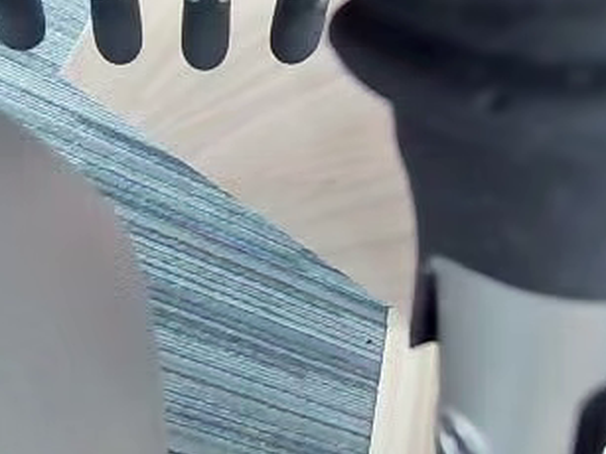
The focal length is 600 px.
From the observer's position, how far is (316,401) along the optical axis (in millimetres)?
629

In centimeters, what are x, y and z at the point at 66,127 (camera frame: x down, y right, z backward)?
(-9.2, -21.9, -52.1)

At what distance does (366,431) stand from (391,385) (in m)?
0.05

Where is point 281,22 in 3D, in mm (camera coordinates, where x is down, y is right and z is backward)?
(-54, -6, -154)

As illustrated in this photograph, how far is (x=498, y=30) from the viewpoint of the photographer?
46 millimetres

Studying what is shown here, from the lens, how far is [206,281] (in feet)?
1.90

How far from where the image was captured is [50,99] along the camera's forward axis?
1.695 feet

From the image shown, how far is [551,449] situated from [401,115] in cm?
3.9

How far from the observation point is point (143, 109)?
1.526 feet

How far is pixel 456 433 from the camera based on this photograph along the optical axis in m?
0.08

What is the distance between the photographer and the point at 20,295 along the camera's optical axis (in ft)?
0.21

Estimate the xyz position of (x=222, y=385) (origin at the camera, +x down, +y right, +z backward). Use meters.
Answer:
(0.147, -0.077, -0.574)

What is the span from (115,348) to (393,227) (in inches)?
16.13

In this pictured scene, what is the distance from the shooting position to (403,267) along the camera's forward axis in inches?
21.03

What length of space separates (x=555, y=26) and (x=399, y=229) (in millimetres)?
439

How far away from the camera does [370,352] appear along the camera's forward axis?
0.68m
